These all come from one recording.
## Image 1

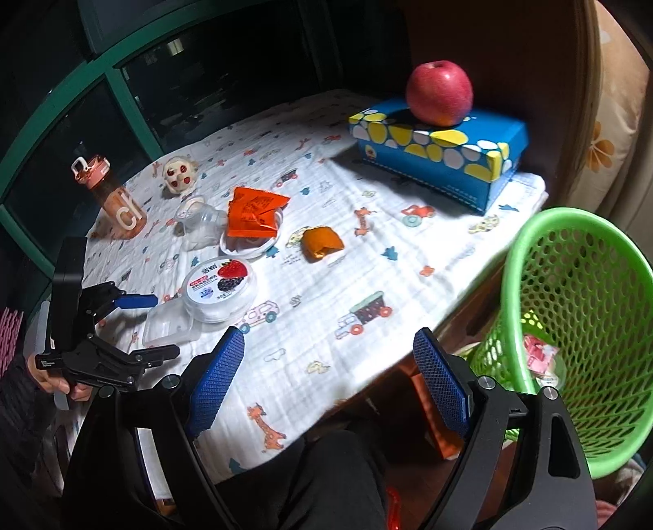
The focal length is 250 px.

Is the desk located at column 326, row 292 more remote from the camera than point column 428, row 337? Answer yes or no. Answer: Yes.
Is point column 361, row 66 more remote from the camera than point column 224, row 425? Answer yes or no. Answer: Yes.
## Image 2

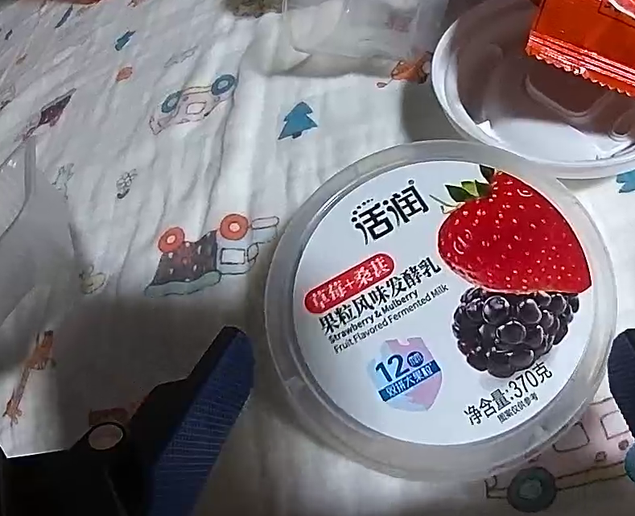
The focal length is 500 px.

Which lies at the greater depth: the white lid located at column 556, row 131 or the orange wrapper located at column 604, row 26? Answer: The white lid.
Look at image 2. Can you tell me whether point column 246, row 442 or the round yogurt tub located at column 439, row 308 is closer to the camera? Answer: The round yogurt tub located at column 439, row 308.
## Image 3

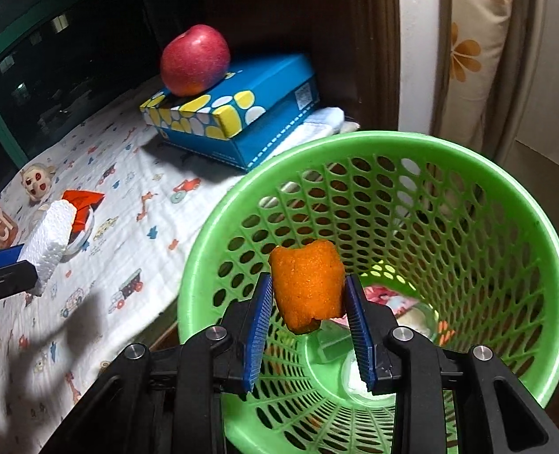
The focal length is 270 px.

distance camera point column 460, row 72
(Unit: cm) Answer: About 39 centimetres.
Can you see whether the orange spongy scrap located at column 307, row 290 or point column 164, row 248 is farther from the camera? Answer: Point column 164, row 248.
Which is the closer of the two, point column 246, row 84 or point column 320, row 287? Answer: Point column 320, row 287.
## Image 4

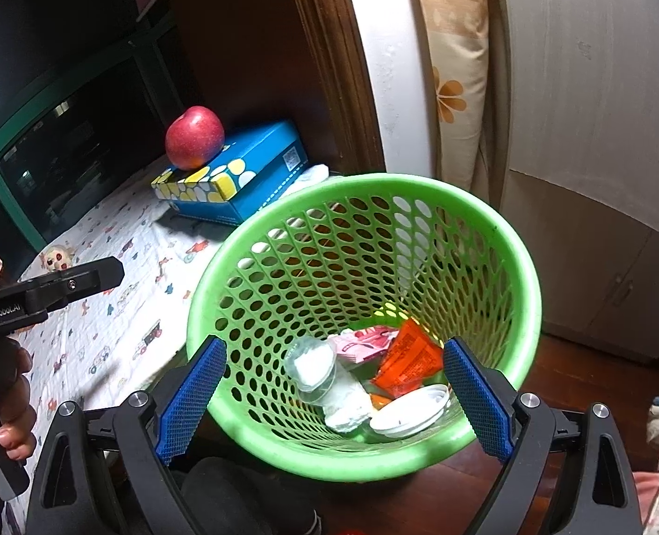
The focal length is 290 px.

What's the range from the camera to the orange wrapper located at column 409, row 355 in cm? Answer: About 32 centimetres.
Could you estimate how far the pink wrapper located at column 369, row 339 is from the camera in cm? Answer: About 36 centimetres.
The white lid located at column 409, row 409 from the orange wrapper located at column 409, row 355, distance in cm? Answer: About 6 centimetres.
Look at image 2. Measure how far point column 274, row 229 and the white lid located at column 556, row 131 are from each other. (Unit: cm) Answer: About 10 centimetres.
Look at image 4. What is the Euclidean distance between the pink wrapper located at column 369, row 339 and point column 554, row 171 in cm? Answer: About 43 centimetres.
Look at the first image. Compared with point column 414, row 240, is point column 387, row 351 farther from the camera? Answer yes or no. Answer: No.
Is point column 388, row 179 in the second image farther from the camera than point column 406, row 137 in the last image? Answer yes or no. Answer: No.
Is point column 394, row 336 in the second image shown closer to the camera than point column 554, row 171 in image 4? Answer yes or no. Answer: Yes.
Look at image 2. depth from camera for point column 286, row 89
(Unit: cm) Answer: About 21 centimetres.
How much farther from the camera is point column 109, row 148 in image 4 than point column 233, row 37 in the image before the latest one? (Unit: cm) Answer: 29 centimetres.
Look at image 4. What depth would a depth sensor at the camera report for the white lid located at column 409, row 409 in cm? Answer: About 29 centimetres.
